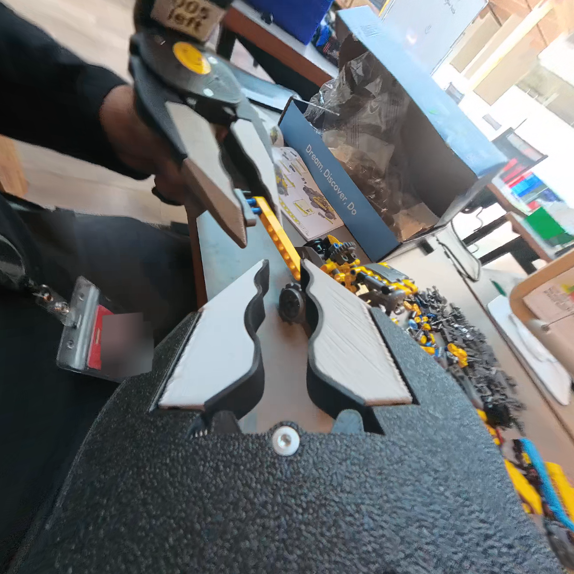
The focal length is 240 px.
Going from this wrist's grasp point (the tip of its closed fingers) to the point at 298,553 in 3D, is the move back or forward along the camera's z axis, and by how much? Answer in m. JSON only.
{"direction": "back", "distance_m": 0.115}

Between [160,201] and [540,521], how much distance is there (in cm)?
140.1

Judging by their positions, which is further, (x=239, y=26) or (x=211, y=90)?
(x=239, y=26)

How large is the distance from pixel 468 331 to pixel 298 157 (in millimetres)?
416

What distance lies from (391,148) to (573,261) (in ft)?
1.177

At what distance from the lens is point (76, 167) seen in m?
1.000

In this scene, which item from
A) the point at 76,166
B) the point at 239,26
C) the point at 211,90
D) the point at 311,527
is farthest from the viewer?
the point at 76,166

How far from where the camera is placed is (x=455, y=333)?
386 millimetres

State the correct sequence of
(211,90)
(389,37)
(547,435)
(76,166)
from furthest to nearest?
1. (76,166)
2. (547,435)
3. (389,37)
4. (211,90)

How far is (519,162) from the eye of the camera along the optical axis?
2.102m

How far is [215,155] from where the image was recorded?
0.162m

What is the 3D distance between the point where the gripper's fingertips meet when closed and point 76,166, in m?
1.314

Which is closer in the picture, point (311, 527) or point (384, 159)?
point (311, 527)

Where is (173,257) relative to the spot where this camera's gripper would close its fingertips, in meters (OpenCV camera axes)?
(-0.149, -0.025, 0.164)

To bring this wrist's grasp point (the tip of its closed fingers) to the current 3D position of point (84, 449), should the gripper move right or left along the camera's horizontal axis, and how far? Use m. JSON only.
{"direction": "left", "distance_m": 0.045}

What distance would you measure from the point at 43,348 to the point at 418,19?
3566 mm

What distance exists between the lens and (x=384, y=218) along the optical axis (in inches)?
14.65

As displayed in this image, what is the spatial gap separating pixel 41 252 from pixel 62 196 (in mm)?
961

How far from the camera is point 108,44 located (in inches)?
61.03

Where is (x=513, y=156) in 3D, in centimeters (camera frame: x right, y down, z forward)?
(200.6, -115.5, 213.1)

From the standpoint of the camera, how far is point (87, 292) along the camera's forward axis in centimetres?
18.1

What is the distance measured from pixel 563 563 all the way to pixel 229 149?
1.731 feet

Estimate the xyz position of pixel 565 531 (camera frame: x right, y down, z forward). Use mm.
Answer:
(309, 271, 267)

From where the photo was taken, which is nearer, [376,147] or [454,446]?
[454,446]

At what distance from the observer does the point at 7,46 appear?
0.170 metres

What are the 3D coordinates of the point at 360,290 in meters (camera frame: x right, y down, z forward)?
(0.072, 0.003, 0.236)

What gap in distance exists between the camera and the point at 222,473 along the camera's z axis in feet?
0.153
